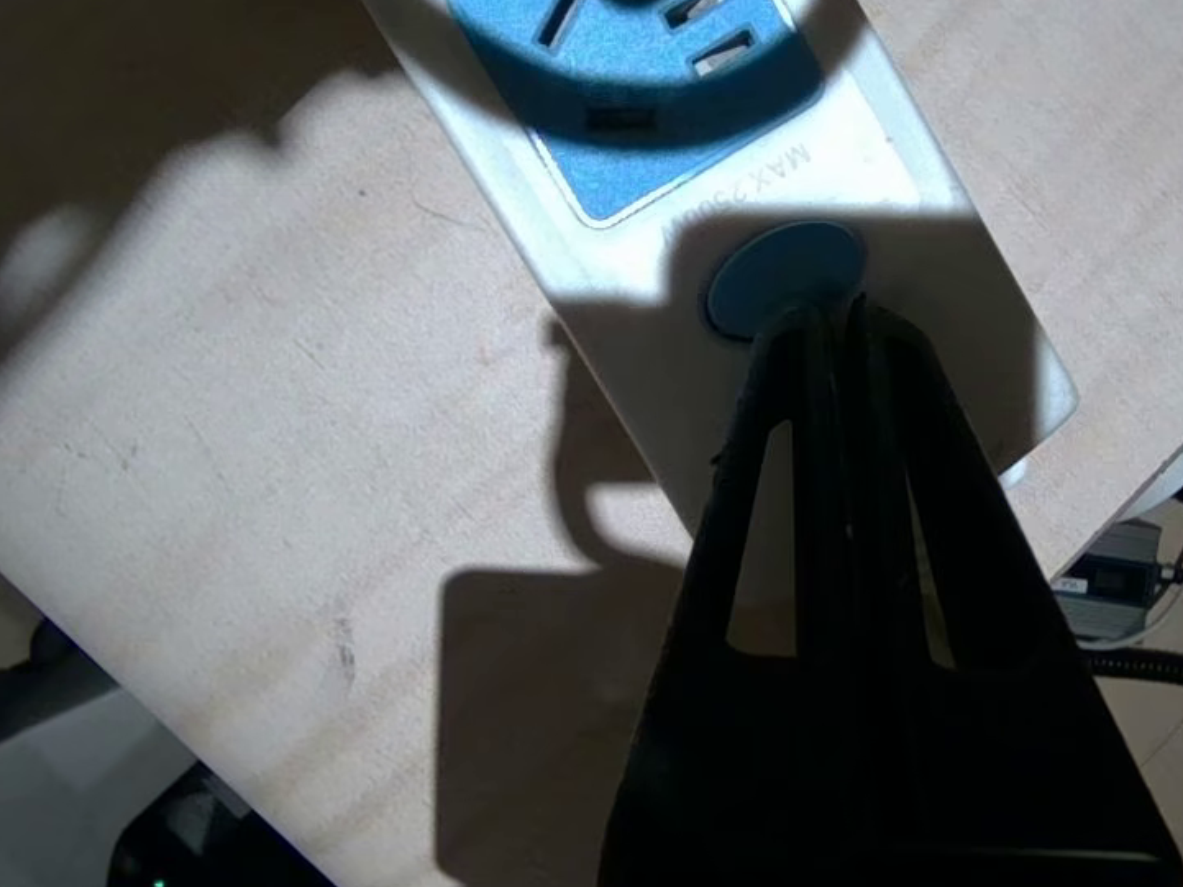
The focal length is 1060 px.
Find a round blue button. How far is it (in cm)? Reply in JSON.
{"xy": [776, 269], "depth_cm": 12.8}
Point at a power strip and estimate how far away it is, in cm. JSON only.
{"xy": [832, 168], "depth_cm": 12.8}
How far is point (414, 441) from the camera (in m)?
0.180
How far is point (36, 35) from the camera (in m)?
0.166
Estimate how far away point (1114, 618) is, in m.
0.927
